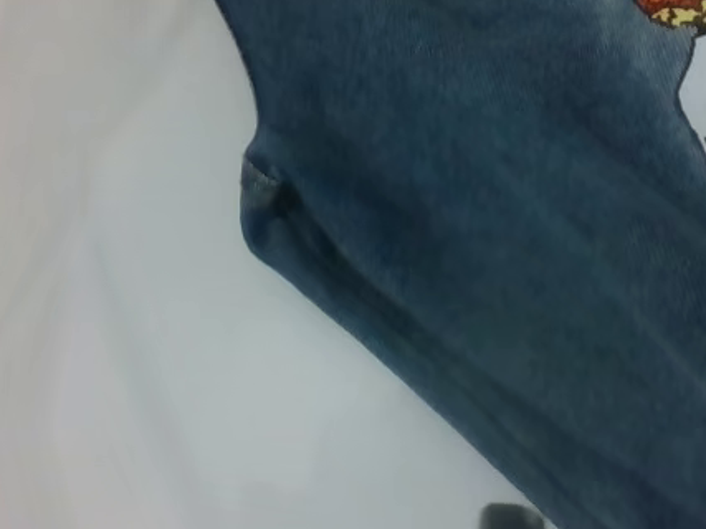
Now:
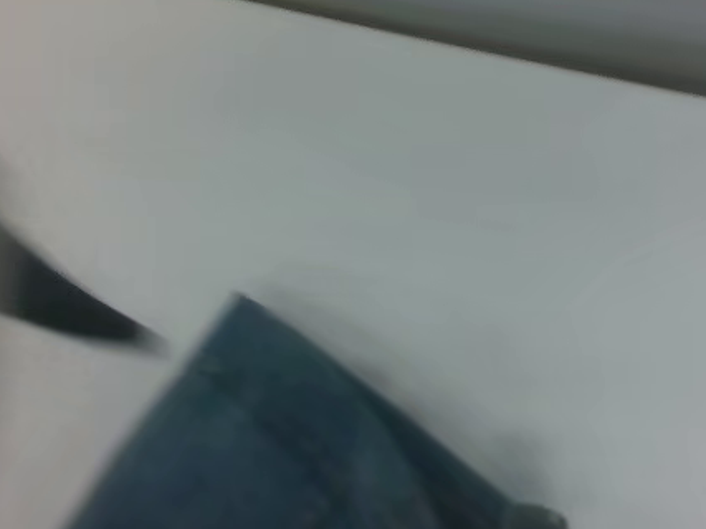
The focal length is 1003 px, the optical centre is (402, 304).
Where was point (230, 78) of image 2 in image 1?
out of view
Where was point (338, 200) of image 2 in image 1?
out of view
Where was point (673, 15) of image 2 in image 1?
out of view
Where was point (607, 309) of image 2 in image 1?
out of view
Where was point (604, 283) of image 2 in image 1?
out of view
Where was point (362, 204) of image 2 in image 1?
out of view
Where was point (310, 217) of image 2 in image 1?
out of view
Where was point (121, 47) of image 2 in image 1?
out of view
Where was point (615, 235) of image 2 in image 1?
out of view
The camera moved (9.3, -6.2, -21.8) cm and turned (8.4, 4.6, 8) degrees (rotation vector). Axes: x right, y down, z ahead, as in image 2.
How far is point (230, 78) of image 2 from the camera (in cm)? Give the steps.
Same point in image 1: out of view, so can't triangulate
Depth by eye ≈ 59.7 cm
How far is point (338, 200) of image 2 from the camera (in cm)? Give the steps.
Same point in image 1: out of view, so can't triangulate
Depth by eye ≈ 52.8 cm
